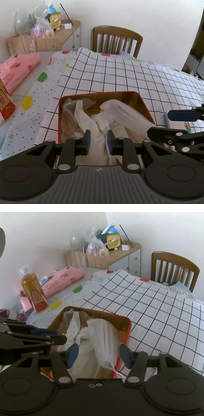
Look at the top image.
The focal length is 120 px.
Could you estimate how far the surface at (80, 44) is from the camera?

Roughly 108.9 centimetres.

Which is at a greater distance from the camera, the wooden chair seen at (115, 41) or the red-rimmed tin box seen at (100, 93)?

The wooden chair.

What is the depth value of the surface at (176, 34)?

Roughly 91.5 centimetres.

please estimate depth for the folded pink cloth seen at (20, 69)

Roughly 36.3 centimetres.

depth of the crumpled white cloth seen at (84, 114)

Roughly 23.0 centimetres.

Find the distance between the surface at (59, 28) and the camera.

Roughly 72.2 centimetres.

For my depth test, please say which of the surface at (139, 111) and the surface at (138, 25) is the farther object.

The surface at (138, 25).

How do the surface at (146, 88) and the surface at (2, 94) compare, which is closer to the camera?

The surface at (2, 94).

